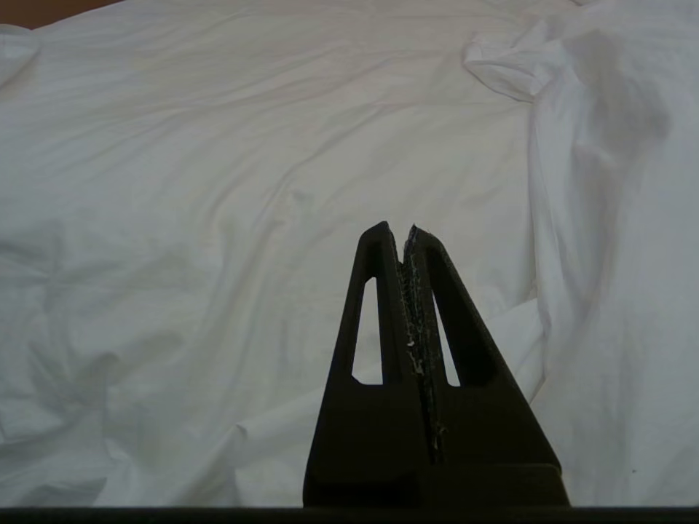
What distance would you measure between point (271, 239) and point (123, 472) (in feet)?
0.731

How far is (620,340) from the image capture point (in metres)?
0.291

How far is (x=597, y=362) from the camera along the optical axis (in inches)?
11.66

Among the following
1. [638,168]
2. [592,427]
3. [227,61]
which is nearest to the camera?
[592,427]

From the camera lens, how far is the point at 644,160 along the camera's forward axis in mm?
323

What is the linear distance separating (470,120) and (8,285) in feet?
1.436

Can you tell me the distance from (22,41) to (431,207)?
802 mm

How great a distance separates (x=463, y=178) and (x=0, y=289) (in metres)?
0.404

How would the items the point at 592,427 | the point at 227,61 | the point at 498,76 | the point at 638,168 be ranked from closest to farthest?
the point at 592,427 < the point at 638,168 < the point at 498,76 < the point at 227,61

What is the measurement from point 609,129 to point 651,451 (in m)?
0.257

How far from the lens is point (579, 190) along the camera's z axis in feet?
1.207

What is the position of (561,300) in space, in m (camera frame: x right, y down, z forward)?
(0.155, 0.029, 0.336)

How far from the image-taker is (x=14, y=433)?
0.435 meters

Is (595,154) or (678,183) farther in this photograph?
(595,154)

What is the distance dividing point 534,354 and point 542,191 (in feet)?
0.442

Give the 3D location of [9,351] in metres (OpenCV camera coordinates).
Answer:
(-0.285, 0.076, 0.402)

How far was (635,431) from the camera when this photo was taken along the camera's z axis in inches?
11.05

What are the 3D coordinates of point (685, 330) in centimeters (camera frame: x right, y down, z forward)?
(21.0, 4.2, 28.1)

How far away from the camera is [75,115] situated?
52.5cm

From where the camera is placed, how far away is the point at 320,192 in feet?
1.325

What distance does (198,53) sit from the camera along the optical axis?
0.751 m

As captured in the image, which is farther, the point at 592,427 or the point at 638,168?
the point at 638,168

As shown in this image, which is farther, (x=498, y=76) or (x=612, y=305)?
(x=498, y=76)
